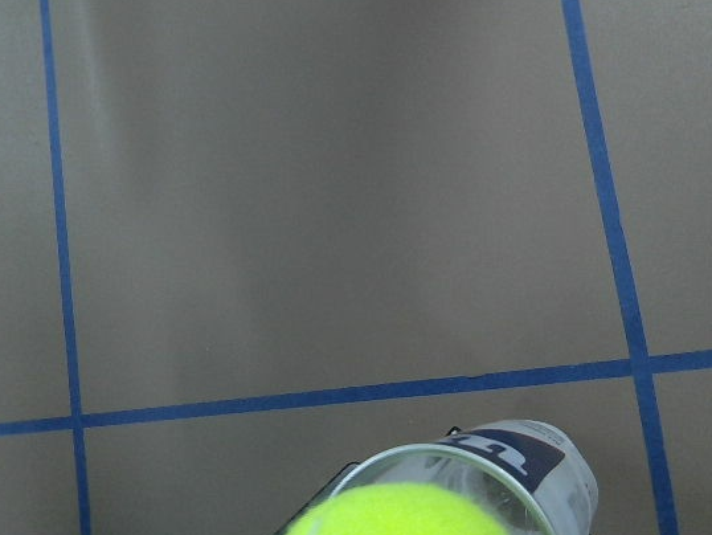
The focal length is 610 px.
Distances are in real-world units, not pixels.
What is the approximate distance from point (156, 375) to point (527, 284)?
27.6 cm

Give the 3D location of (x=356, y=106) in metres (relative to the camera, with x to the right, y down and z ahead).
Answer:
(0.000, -0.111, 0.423)

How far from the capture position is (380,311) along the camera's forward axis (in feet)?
1.338

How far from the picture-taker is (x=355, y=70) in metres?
0.425

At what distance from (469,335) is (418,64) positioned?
0.184 meters

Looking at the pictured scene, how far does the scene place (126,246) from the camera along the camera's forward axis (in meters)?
0.471

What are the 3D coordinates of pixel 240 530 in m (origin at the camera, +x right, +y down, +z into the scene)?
(-0.082, 0.185, 0.426)

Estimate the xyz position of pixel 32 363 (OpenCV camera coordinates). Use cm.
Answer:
(-26.3, 7.8, 49.0)

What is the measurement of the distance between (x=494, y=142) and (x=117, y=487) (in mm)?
372

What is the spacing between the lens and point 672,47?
0.366 meters

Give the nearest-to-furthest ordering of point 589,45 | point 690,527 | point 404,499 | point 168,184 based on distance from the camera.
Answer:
1. point 404,499
2. point 690,527
3. point 589,45
4. point 168,184

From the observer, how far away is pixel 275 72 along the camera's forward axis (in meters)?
0.444

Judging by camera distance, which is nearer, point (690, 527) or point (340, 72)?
point (690, 527)

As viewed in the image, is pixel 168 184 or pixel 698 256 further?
pixel 168 184

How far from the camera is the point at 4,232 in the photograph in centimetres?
50.9

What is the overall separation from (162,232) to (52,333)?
0.419 feet

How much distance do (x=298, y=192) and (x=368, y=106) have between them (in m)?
0.077

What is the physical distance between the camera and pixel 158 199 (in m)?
0.466

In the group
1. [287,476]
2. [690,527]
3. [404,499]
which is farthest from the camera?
[287,476]

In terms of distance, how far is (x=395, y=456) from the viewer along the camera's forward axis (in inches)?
8.60

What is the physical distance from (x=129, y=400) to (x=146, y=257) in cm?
11.0

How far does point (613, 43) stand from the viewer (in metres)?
0.376
